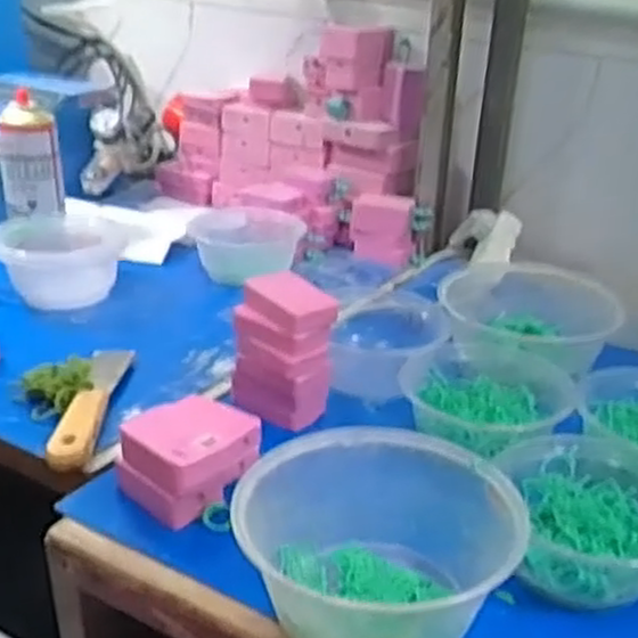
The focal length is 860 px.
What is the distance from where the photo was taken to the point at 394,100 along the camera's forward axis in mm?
1073

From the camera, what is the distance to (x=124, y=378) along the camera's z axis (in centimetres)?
79.5

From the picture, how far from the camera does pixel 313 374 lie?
0.680m

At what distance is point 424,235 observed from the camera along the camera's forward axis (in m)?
1.071

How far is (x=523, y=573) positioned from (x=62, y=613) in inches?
13.30

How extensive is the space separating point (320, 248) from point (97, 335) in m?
0.315

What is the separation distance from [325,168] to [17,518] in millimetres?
569

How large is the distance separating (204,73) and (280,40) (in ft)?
0.469

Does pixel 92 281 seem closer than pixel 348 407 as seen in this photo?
No

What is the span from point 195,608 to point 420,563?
0.147 m

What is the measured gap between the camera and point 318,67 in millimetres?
1090

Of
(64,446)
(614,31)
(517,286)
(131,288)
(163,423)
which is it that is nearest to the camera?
(163,423)

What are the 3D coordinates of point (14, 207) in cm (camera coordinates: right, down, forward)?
(-34.8, -12.6, 101.3)

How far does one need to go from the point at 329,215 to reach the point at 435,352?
16.75 inches

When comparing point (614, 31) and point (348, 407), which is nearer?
point (348, 407)

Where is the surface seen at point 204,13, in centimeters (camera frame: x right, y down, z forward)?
(-15.9, -42.7, 124.5)

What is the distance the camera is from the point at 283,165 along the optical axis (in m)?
1.154

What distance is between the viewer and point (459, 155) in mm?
1047

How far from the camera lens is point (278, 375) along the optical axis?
672 millimetres

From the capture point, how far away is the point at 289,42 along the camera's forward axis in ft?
3.896

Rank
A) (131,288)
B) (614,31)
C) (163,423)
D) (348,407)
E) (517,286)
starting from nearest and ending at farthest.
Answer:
1. (163,423)
2. (348,407)
3. (517,286)
4. (131,288)
5. (614,31)

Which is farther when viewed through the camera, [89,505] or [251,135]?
[251,135]

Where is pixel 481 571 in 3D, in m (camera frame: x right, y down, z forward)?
(0.102, 0.158, 0.523)
